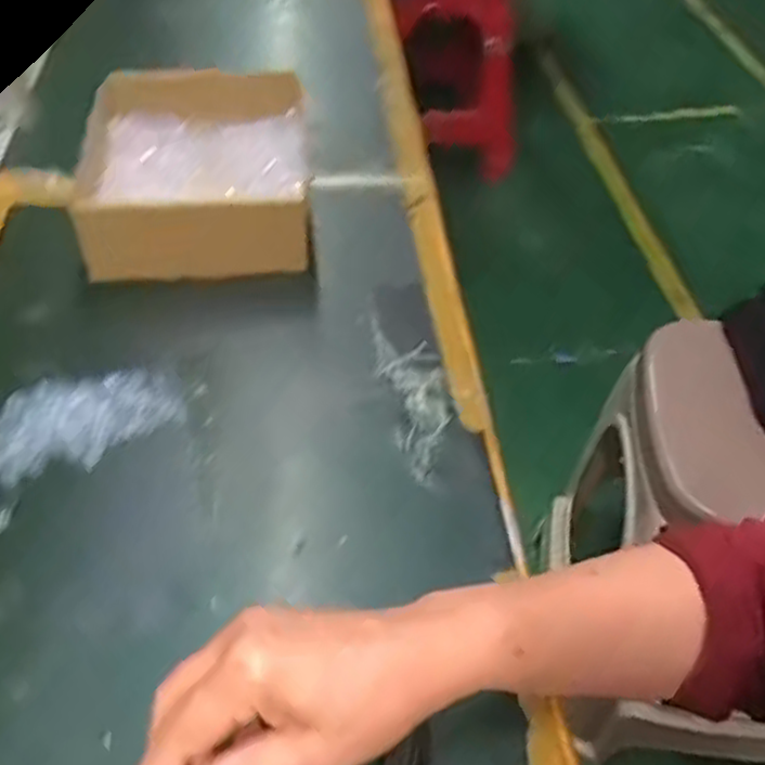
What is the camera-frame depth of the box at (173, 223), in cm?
71.4
